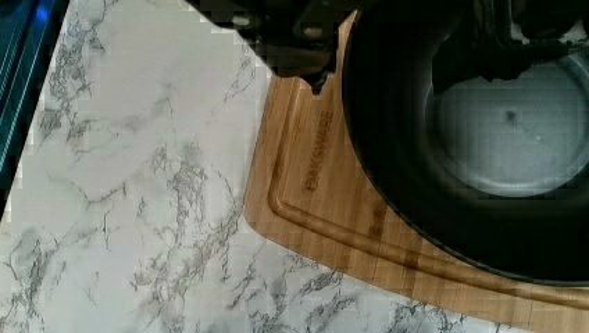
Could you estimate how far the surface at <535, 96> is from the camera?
It's 9.3 inches away.
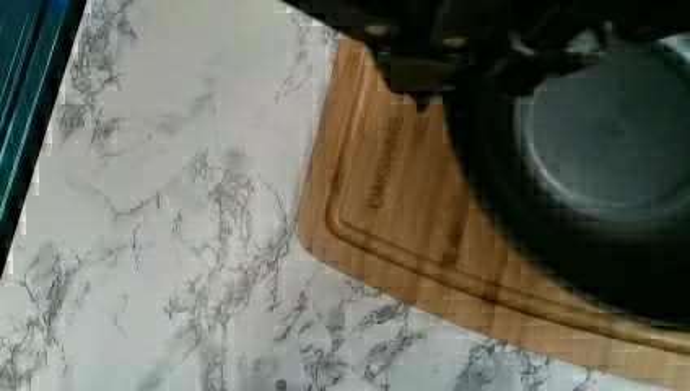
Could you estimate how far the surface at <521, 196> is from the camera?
It's 9.4 inches away.
